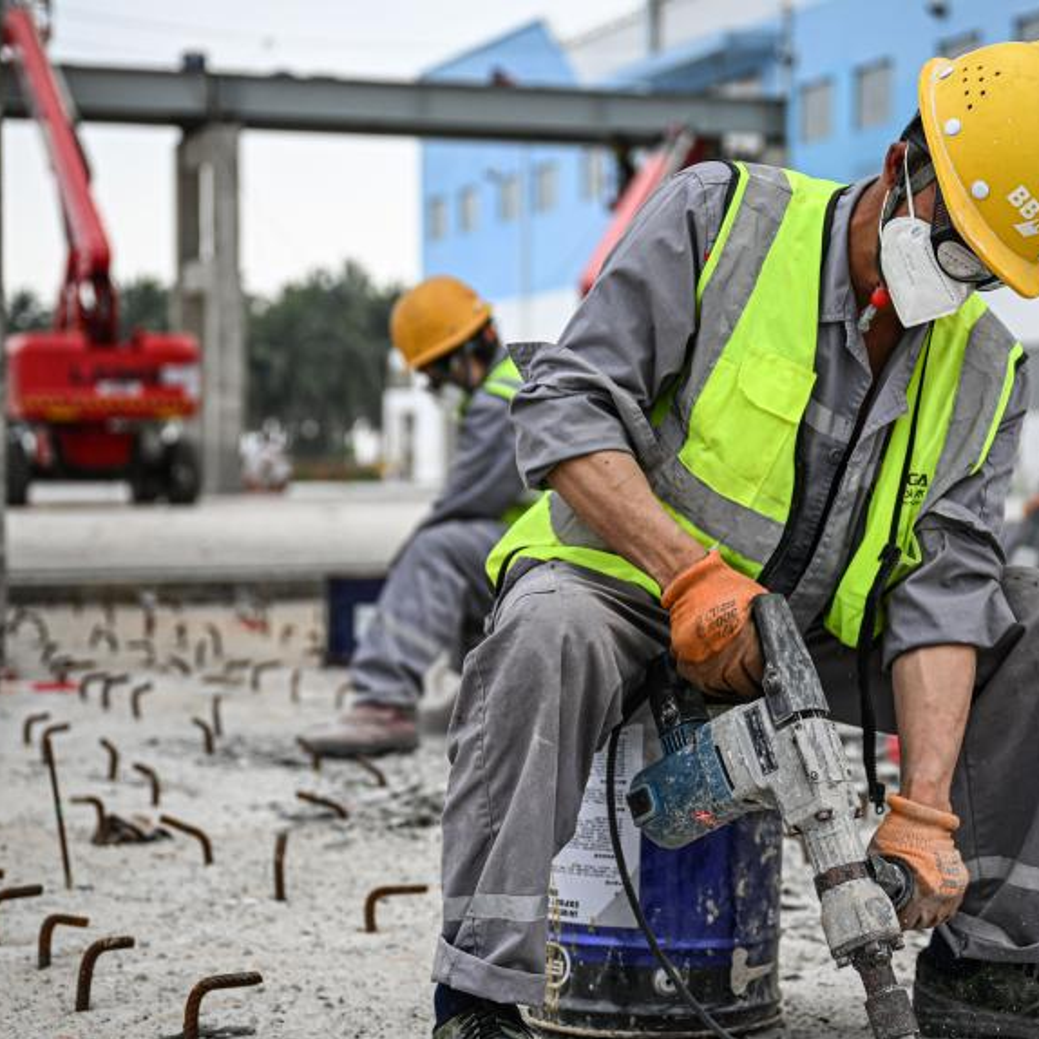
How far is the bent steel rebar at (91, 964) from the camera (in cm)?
331.6
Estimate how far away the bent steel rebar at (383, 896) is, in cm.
397.5
